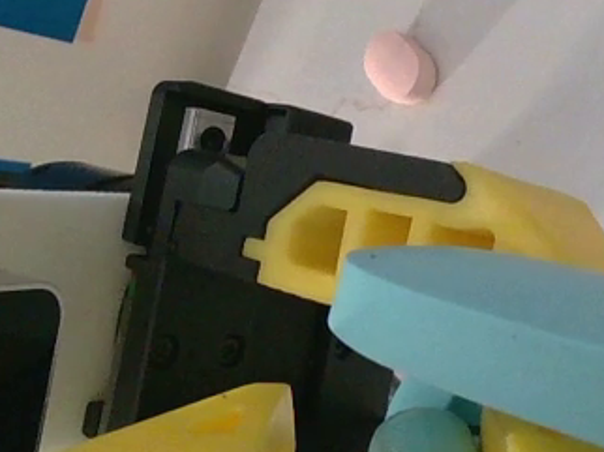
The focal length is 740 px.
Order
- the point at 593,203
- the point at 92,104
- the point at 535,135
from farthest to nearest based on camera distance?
the point at 92,104
the point at 535,135
the point at 593,203

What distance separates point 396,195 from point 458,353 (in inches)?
2.14

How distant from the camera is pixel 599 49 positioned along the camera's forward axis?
408 mm

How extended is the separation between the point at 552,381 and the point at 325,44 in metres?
0.554

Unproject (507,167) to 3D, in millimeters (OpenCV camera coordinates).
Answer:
(130, -37, 453)

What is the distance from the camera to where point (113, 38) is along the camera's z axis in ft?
2.235

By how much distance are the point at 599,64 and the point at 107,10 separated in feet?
1.451

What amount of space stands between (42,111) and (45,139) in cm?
2.9

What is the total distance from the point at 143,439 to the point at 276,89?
0.579 metres

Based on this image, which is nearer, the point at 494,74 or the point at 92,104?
the point at 494,74

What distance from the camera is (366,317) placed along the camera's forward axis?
0.080m

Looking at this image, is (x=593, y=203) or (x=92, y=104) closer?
(x=593, y=203)

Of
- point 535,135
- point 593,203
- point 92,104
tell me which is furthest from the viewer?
point 92,104

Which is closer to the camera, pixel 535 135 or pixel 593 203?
pixel 593 203

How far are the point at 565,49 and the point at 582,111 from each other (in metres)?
0.041

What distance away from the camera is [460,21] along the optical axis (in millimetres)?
488

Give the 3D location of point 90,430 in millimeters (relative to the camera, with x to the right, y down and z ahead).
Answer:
(-46, 45, 172)

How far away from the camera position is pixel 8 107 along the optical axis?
66.9 cm

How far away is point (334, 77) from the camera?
58.4 centimetres

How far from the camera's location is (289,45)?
630 mm

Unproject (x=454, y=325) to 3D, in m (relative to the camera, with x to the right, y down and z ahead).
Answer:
(0.015, 0.010, 0.071)

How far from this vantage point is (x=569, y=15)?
0.424 metres

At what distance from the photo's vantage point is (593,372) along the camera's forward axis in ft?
0.204
